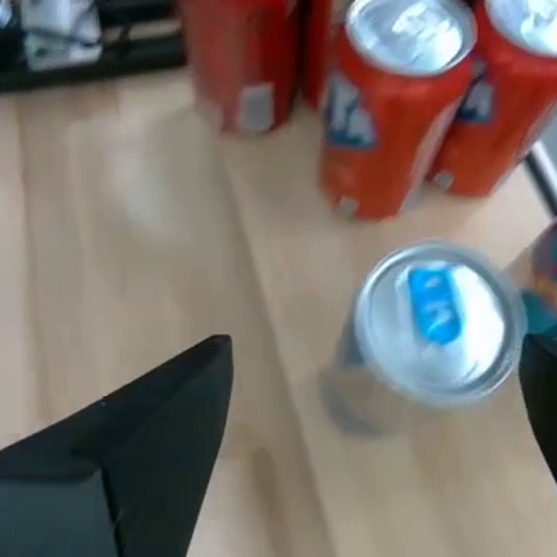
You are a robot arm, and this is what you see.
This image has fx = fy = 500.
1. The red can located at (240, 31): lateral and vertical shift needed to align the TCP?
A. right: 0.059 meters / down: 0.081 meters B. left: 0.059 meters / up: 0.081 meters C. right: 0.059 meters / up: 0.081 meters D. left: 0.059 meters / down: 0.081 meters
B
2. Q: lateral offset of the canned beverage located at (437, 327) from the end effector's fingertips.
Right: 0.019 meters
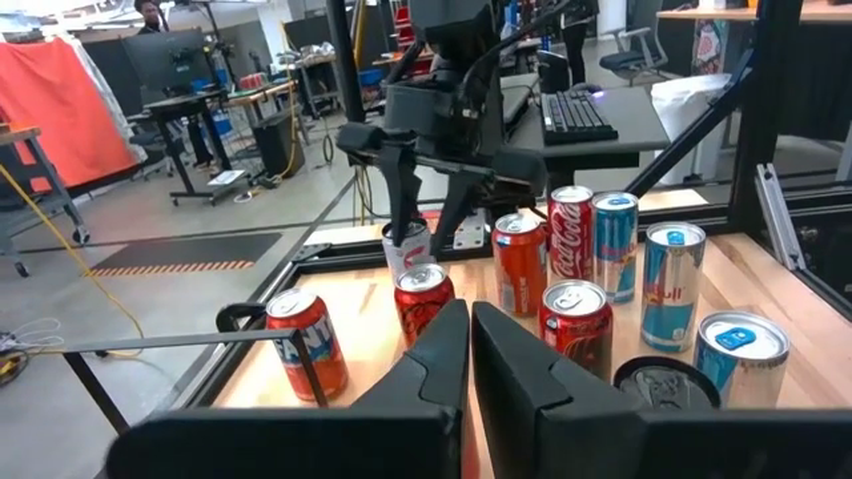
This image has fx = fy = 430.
3. Q: lateral offset of the red can located at (424, 292) from the end effector's fingertips.
Left: 0.017 meters
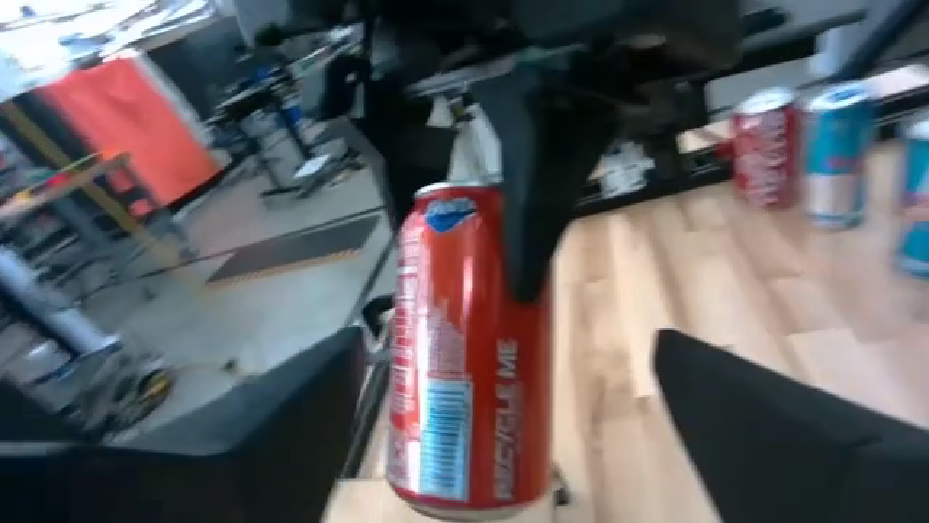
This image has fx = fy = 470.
4. Q: lateral offset of the red can located at (469, 459) from the end effector's fingertips.
Left: 0.010 meters
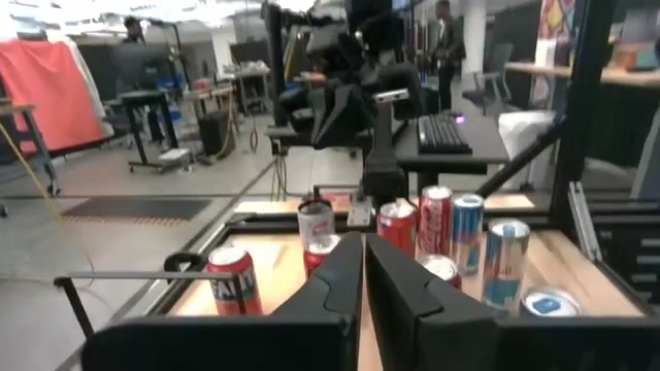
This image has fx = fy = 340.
5. Q: lateral offset of the Coca-Cola can located at (317, 245) from the end effector's fingertips.
A. left: 0.034 meters B. right: 0.034 meters
A
